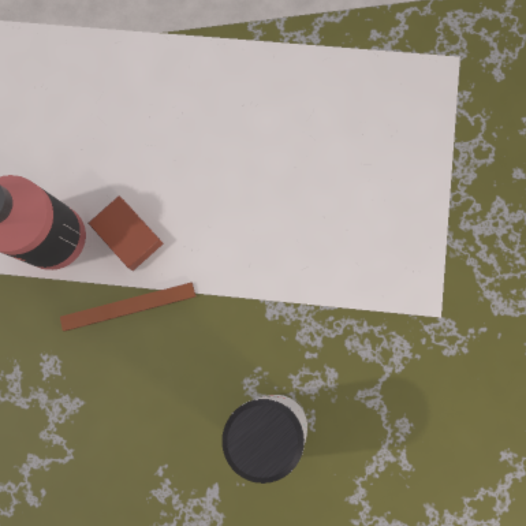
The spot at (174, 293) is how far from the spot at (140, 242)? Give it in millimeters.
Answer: approximately 51 mm
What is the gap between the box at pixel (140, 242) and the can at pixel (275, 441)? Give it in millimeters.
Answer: approximately 154 mm
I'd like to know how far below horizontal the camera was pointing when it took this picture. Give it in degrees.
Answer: approximately 79°
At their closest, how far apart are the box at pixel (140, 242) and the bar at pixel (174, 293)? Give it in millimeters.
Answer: approximately 23 mm
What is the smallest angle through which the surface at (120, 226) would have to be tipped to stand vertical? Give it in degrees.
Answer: approximately 90°
